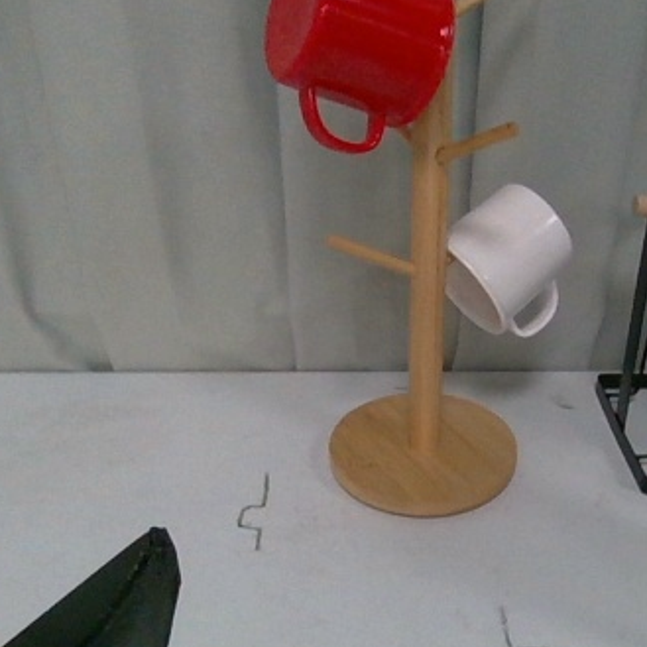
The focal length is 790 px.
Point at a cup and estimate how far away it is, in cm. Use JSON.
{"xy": [358, 28], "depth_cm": 34.8}
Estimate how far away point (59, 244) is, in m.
0.549
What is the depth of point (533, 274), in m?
0.472
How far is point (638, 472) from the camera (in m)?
0.515
